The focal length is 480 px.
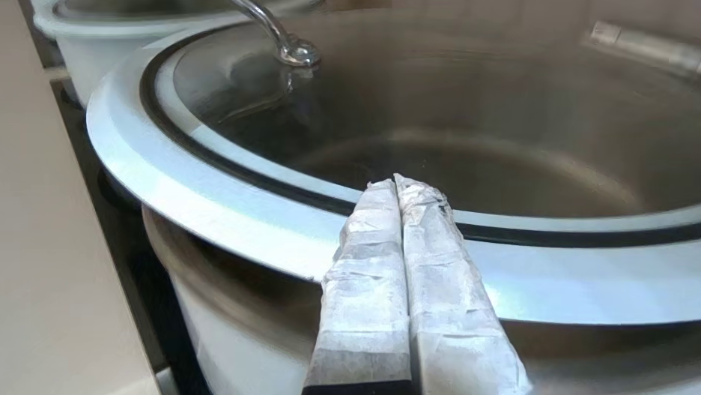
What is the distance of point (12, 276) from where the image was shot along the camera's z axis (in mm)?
320

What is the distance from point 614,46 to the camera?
15.19 inches

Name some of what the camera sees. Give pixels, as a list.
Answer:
- lid (215, 193)

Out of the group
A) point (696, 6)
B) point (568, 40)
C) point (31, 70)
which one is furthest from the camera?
point (31, 70)

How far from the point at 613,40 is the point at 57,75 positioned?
26.89 inches

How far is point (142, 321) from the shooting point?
287 millimetres

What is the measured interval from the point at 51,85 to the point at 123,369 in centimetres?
51.7

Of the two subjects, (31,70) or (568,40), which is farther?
(31,70)

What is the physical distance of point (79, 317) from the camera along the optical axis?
0.290m

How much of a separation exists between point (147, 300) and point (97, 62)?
0.979 ft

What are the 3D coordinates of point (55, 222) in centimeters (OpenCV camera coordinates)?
(-23.2, 2.0, 37.2)

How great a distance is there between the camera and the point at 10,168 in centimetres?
44.6

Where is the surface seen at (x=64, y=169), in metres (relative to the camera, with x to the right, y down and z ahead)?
(-0.266, -0.025, 0.443)

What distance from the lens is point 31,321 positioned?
0.286m

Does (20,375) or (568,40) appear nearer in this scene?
(20,375)

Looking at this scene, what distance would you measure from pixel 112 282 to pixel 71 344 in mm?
52

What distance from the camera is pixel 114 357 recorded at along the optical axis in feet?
0.869

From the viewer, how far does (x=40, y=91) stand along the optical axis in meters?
0.613
